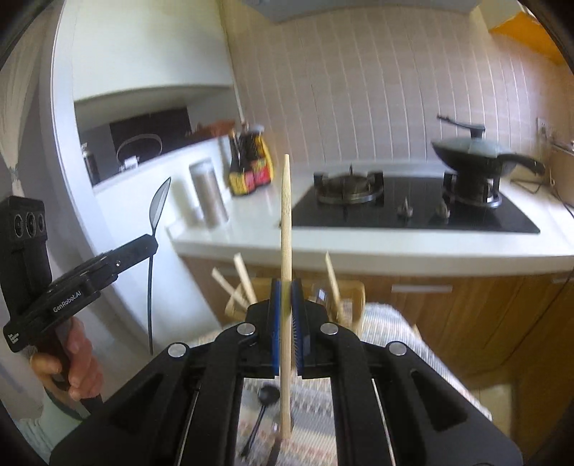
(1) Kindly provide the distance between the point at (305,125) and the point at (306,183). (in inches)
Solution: 10.7 inches.
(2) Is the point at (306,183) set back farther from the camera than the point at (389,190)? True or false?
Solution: True.
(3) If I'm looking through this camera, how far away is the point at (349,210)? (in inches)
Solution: 21.9 inches.
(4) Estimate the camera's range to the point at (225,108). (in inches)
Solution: 35.9 inches.
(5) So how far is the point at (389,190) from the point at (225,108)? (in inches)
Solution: 32.5 inches.
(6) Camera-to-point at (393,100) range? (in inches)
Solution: 26.5 inches.
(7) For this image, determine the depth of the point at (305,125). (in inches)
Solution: 34.1 inches.
